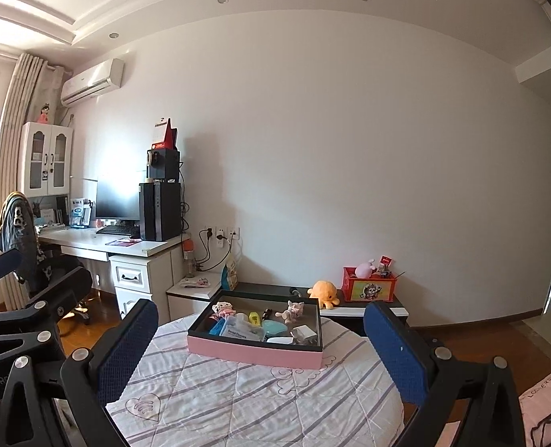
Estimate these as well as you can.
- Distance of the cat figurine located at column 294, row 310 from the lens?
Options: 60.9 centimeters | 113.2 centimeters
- 60.9 centimeters
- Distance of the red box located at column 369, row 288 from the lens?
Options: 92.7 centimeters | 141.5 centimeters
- 141.5 centimeters
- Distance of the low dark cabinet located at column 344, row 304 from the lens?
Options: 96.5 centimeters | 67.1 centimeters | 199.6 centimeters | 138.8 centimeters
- 138.8 centimeters
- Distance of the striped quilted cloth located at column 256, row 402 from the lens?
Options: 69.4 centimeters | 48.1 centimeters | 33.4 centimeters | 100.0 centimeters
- 33.4 centimeters
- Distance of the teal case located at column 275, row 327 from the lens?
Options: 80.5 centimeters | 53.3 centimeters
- 53.3 centimeters
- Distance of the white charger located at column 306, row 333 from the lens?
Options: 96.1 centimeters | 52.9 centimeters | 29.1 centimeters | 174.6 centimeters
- 52.9 centimeters
